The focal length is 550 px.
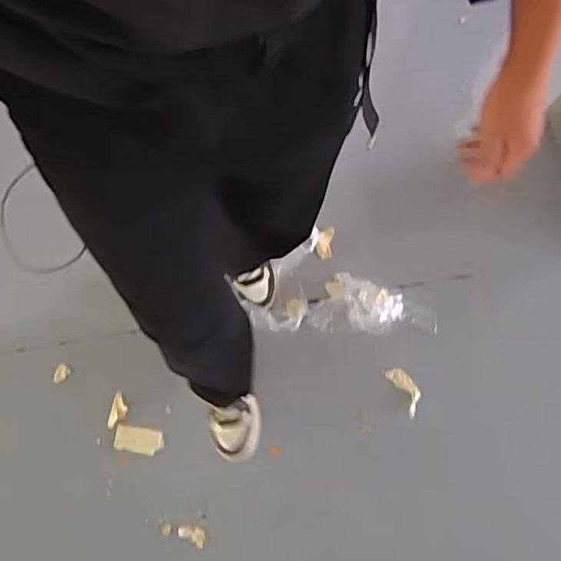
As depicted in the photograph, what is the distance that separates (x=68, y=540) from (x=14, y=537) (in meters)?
0.115

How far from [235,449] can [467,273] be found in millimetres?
732

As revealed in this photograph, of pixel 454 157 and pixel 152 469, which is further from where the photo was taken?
pixel 454 157

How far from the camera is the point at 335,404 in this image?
1386 millimetres

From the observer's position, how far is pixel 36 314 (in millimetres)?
1316

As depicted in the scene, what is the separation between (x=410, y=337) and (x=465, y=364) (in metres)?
0.147

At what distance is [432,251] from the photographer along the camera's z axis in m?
1.460

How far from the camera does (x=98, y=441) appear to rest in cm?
129.2

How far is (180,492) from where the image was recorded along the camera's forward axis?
4.175 feet

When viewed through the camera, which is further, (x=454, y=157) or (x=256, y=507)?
(x=454, y=157)

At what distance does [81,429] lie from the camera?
1299 millimetres

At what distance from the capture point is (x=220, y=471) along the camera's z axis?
1301 mm

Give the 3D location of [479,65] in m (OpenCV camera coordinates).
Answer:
(0.529, -0.570, 1.451)

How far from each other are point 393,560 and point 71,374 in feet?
2.876

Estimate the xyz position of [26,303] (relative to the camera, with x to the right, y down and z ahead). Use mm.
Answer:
(-609, 56, 1310)

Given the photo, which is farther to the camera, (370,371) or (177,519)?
(370,371)

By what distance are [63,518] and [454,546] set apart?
2.903 ft

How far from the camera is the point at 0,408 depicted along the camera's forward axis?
1253mm

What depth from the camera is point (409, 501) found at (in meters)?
1.275

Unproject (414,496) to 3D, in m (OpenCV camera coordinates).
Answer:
(0.312, 0.504, 1.273)

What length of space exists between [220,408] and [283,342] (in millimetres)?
308
